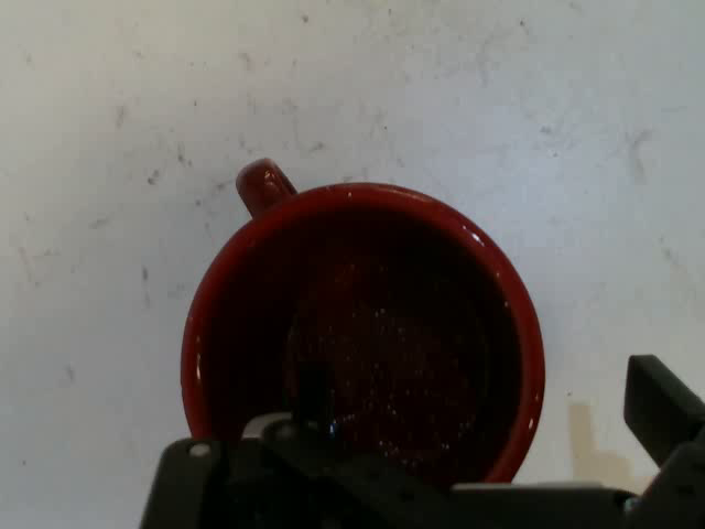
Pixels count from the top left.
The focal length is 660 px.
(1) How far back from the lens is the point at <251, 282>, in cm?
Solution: The camera is 20.6 centimeters from the point at <251, 282>.
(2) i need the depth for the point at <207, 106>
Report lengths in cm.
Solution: Its depth is about 29.0 centimeters.
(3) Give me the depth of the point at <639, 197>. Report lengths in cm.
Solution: 25.5 centimeters from the camera.
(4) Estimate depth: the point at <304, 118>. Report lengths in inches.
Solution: 11.1 inches.
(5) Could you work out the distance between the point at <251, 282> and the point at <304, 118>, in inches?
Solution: About 4.0 inches.
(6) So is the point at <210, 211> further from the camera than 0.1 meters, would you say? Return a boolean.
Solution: True
